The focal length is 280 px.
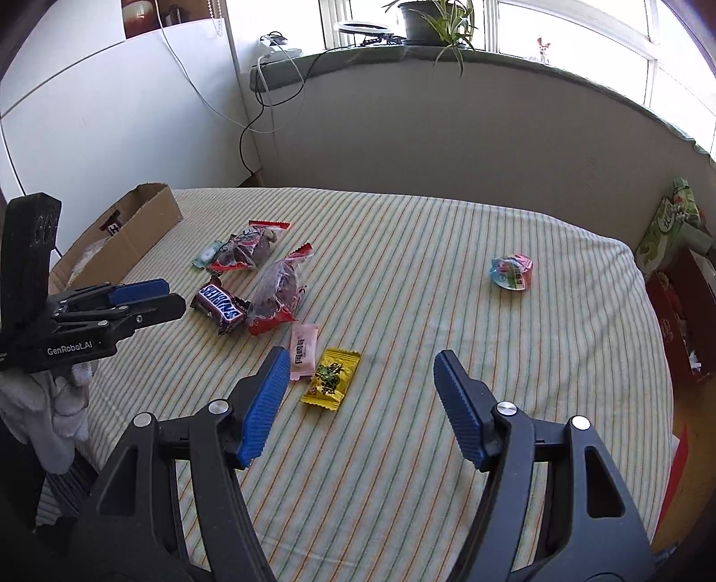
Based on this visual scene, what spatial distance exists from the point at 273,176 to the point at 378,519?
0.829 m

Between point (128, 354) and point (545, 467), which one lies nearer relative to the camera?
point (545, 467)

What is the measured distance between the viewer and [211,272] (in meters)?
0.272

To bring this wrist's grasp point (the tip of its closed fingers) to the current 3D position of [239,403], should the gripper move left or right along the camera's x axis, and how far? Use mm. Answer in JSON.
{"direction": "left", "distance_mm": 39}

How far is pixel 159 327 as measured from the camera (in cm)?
22.5

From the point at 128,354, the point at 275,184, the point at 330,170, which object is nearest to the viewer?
the point at 128,354

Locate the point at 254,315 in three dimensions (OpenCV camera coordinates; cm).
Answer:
(-8.3, 2.6, 20.6)

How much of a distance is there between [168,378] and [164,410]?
3.1 centimetres

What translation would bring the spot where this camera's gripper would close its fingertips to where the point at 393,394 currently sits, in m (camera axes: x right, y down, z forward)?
(0.021, 0.035, 0.038)

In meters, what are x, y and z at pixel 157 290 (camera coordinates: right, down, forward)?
(-0.176, 0.007, 0.193)

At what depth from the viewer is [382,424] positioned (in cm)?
15.4

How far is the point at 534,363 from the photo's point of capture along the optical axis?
16.3cm

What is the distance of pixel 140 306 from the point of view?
14.1cm

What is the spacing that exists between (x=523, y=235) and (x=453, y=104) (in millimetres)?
392

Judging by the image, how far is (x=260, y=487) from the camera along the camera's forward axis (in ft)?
0.422

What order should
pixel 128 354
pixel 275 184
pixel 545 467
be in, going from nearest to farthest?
pixel 545 467
pixel 128 354
pixel 275 184

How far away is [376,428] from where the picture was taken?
153 mm

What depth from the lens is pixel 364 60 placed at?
456mm

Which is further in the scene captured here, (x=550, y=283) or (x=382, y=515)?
(x=550, y=283)

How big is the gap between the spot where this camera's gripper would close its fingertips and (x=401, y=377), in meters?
0.059

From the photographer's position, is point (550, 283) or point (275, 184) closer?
point (550, 283)

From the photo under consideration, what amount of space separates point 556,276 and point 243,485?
0.992 feet

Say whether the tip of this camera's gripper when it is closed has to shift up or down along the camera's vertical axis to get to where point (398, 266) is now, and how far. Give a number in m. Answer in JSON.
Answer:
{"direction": "up", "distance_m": 0.051}

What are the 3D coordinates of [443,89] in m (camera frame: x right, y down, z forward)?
(0.175, -0.402, 0.452)

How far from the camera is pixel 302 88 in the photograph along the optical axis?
536 mm

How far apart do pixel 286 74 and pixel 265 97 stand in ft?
0.291

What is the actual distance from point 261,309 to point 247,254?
77 mm
